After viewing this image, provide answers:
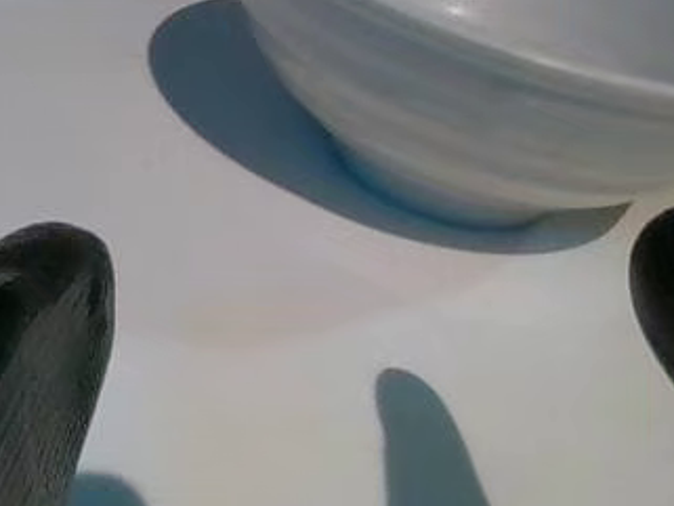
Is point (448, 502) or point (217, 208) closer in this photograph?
point (448, 502)

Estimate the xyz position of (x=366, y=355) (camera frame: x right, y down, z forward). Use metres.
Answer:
(0.006, 0.021, 0.179)

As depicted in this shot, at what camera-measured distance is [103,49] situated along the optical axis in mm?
260

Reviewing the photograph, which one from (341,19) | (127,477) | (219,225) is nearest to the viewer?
(127,477)

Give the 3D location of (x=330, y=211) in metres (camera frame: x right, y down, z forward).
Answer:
(-0.002, -0.011, 0.220)

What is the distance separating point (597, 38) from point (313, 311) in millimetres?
147

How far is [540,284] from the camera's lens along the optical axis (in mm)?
218

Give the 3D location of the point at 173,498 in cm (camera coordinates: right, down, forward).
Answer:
(-2.7, 4.0, 14.0)

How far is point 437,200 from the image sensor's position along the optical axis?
21.3 centimetres

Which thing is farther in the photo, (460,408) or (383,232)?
(383,232)

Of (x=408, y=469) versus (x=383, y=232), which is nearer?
(x=408, y=469)

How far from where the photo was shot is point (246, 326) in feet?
0.581

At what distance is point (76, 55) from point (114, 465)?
0.502ft

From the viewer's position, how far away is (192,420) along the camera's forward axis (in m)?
0.153

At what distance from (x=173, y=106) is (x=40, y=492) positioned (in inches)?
6.95

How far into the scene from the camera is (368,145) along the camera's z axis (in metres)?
0.197

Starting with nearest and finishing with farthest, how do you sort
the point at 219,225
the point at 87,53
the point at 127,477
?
the point at 127,477 < the point at 219,225 < the point at 87,53

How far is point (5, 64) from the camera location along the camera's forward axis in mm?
238

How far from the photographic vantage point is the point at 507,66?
5.91 inches

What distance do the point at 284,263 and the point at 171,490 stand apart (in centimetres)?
6.9

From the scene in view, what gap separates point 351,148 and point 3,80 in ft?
0.332

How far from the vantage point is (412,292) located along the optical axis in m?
0.201

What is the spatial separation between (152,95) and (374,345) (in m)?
0.110
